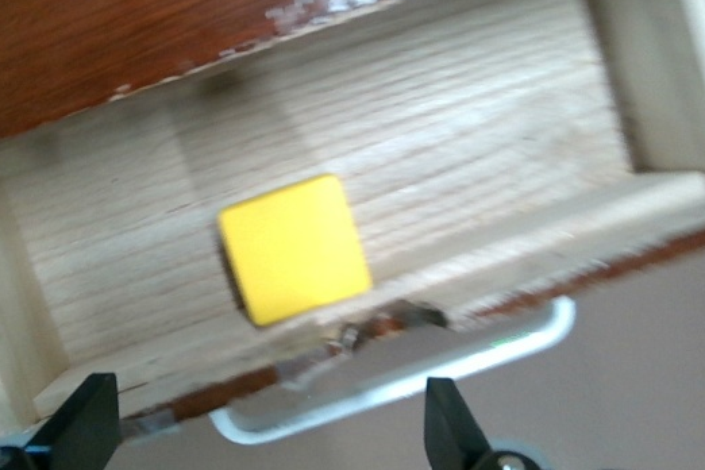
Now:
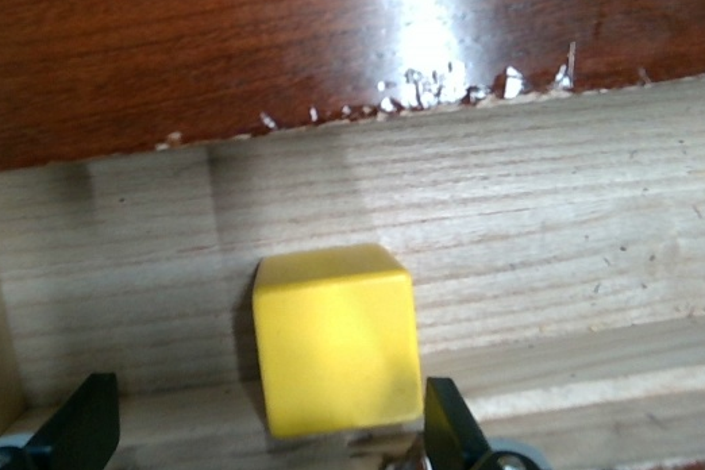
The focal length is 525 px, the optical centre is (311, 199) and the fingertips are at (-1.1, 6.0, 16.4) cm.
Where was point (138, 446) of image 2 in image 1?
[158, 359]
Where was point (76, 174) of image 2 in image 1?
[75, 167]
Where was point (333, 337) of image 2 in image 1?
[287, 236]
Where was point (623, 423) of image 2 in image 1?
[532, 261]
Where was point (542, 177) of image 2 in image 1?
[446, 93]
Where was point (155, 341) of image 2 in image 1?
[163, 289]
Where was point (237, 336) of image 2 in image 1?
[226, 273]
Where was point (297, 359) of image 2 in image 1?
[263, 260]
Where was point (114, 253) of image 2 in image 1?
[116, 224]
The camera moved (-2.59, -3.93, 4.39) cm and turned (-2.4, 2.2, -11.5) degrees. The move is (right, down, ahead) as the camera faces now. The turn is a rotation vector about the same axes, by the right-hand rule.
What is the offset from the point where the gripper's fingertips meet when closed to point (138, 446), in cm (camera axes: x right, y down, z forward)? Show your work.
Same point in image 1: (158, 359)
Lens distortion: small
Corrected for the turn = (158, 359) rotated by (2.4, -2.2, 11.5) degrees = (111, 302)
Disparity in y = 302 - 446 = -144 px
Pixels from centre = 302 - 199 = 103 px
Depth = (focal length * move down - pixels from centre * move ahead) / disparity = (525 * (-3.93) - 103 * 4.39) / (-144) = (-2063.25 - 452.17) / (-144) = -2515.42 / (-144) = 17.5 cm
Right of the camera = (x - centre x) * depth / focal length = (138 - 311) * 17.5 / 525 = -5.8 cm
Down from the camera = (y - centre y) * depth / focal length = (446 - 199) * 17.5 / 525 = 8.2 cm
Offset = (right, down, depth) - fingertips = (-5.8, 8.2, 17.5) - (-1.1, 6.0, 16.4) = (-4.7, 2.2, 1.1) cm
Would the fingertips close on that exact spot? no
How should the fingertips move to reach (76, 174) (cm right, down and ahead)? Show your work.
Same point in image 1: (75, 167)
Lens distortion: small
Corrected for the turn = (75, 167) rotated by (2.4, -2.2, 11.5) degrees = (63, 95)
Disparity in y = 95 - 174 = -79 px
Pixels from centre = 95 - 199 = -104 px
Depth = (focal length * move down - pixels from centre * move ahead) / disparity = (525 * (-3.93) - (-104) * 4.39) / (-79) = (-2063.25 - (-456.56)) / (-79) = -1606.69 / (-79) = 20.3 cm
Right of the camera = (x - centre x) * depth / focal length = (76 - 311) * 20.3 / 525 = -9.1 cm
Down from the camera = (y - centre y) * depth / focal length = (174 - 199) * 20.3 / 525 = -1.0 cm
Offset = (right, down, depth) - fingertips = (-9.1, -1.0, 20.3) - (-1.1, 6.0, 16.4) = (-8.0, -7.0, 3.9) cm
Would the fingertips close on that exact spot? no
